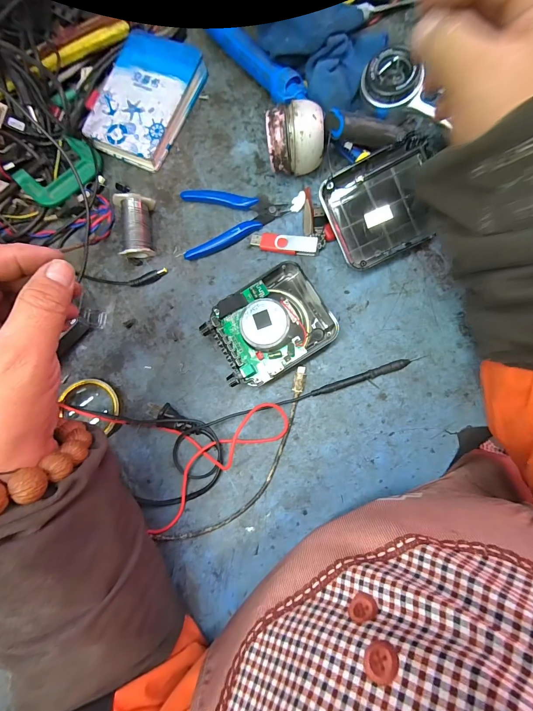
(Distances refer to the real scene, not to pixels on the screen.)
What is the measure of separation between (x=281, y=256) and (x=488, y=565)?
0.303 metres

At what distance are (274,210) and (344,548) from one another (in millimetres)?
323

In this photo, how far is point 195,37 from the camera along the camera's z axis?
393mm

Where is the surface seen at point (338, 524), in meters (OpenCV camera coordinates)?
(0.053, 0.124, 0.230)

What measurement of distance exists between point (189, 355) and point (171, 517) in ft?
0.567

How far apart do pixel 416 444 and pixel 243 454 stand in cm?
17.2

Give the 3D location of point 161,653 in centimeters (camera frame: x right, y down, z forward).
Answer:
(-8.4, 24.0, 25.1)

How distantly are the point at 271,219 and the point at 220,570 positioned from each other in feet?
1.226

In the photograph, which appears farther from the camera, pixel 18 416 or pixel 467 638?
pixel 18 416

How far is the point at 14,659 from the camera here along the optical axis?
0.199 metres

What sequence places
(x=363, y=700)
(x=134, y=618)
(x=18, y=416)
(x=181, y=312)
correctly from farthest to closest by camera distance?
(x=181, y=312) → (x=134, y=618) → (x=18, y=416) → (x=363, y=700)

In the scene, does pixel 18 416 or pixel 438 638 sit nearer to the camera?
pixel 438 638

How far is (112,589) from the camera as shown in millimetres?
220

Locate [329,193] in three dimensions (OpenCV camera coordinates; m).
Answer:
(0.064, -0.165, 0.317)

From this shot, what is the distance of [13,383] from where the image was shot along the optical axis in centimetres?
16.4

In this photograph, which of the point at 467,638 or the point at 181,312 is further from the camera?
the point at 181,312

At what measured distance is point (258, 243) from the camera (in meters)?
0.344

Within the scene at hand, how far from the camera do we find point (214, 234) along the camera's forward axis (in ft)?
1.183

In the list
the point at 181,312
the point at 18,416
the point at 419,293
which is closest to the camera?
the point at 18,416

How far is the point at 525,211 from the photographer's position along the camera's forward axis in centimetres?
18.9

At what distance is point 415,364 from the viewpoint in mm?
313

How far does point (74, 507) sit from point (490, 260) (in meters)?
0.327

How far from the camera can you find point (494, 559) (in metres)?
0.177
